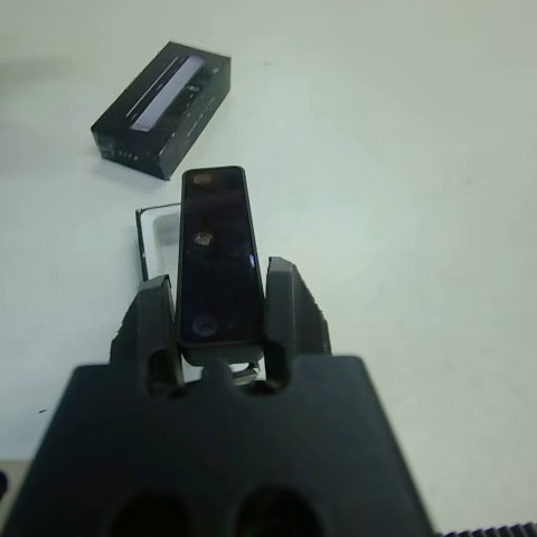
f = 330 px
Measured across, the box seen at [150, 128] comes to 6 centimetres.
